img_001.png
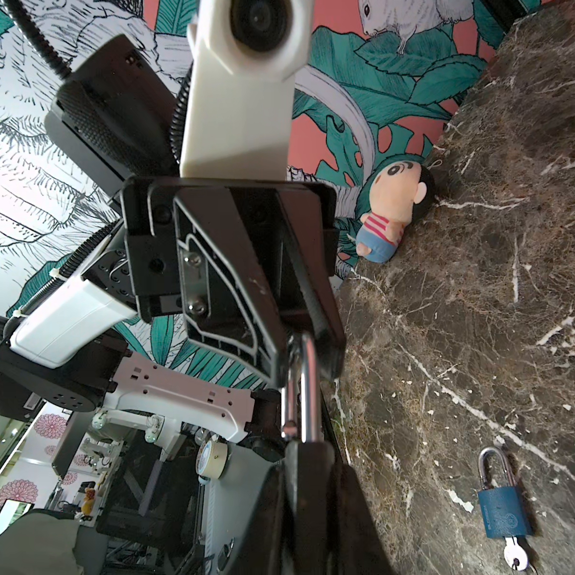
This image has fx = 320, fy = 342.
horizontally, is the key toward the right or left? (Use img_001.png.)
Right.
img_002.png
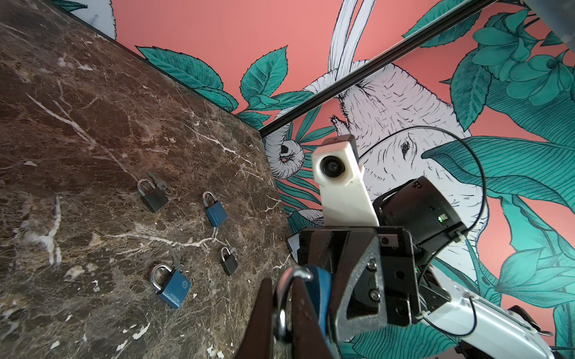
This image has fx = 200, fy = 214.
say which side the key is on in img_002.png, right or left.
Left.
